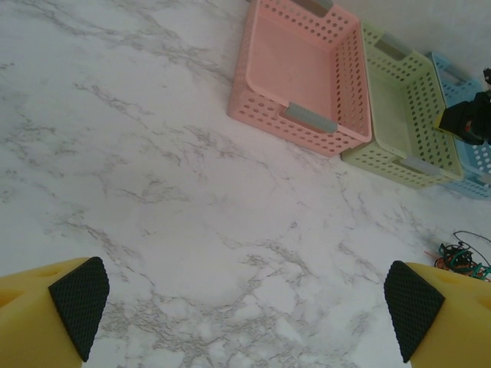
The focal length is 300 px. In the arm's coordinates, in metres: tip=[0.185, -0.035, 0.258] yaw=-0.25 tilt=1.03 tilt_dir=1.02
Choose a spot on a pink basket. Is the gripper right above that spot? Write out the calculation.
Pink basket: pixel (265, 111)
Spot straight below the gripper: (137, 308)
Error right in the image ≈ 0.115 m
Error up in the image ≈ 0.245 m
Image right, in the arm's axes = (cos(yaw), sin(yaw)) = (cos(-0.25), sin(-0.25)) = (0.969, -0.247)
Image up, in the arm's axes = (-sin(yaw), cos(yaw)) = (0.247, 0.969)
Move = error right × image right + error up × image up = 0.115 × (0.969, -0.247) + 0.245 × (0.247, 0.969) = (0.172, 0.209) m
New position = tip + move = (0.185, -0.035) + (0.172, 0.209) = (0.357, 0.174) m
Distance to move = √(0.172² + 0.209²) = 0.271 m
Lined up (within 0.02 m)? 0.271 ≥ 0.02, so no
